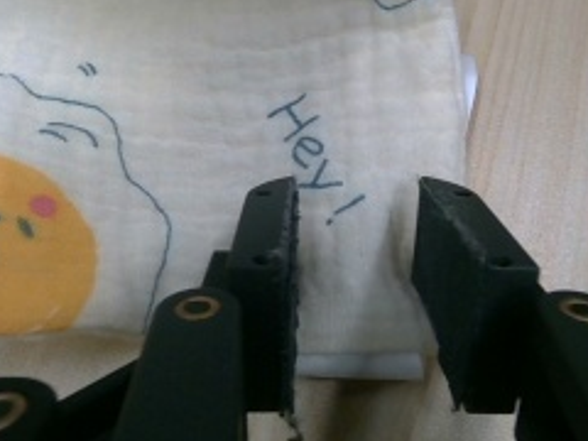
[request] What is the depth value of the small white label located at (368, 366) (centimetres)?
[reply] 10.6
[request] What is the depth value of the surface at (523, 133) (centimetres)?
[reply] 12.4
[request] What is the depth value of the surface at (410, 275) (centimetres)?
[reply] 9.7
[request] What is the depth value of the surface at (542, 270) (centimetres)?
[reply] 11.2
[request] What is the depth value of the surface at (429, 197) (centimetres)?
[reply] 8.7
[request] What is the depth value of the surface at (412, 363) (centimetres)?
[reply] 10.6
